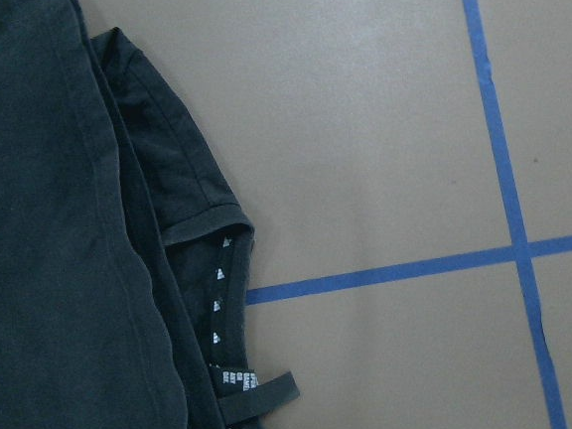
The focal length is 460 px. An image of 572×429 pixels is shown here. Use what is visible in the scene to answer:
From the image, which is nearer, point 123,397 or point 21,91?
point 123,397

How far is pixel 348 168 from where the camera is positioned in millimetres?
304

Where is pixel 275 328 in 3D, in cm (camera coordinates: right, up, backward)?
(-0.7, -7.3, -29.7)

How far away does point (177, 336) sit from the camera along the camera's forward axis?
0.957 ft

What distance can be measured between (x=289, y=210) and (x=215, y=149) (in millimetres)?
64

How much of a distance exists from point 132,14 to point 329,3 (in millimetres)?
137

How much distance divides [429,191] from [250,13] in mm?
172

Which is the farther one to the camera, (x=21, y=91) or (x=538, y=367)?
(x=21, y=91)

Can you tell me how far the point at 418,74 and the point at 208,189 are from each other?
0.525 ft

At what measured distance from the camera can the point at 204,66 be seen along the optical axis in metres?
0.314

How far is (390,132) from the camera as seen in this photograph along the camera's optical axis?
0.999ft

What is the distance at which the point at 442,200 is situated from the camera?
299 mm

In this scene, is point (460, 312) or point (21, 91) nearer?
point (460, 312)

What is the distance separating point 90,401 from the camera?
29.1 cm

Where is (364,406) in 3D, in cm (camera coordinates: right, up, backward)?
(5.0, -12.1, -29.0)

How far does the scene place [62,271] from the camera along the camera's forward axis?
304 millimetres

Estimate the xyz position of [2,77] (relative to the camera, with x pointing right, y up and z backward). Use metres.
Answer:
(-0.196, 0.094, -0.316)

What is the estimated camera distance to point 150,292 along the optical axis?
29.2 centimetres

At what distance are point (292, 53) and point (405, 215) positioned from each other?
0.134 m

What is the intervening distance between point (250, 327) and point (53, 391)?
132 mm

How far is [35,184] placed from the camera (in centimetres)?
30.9
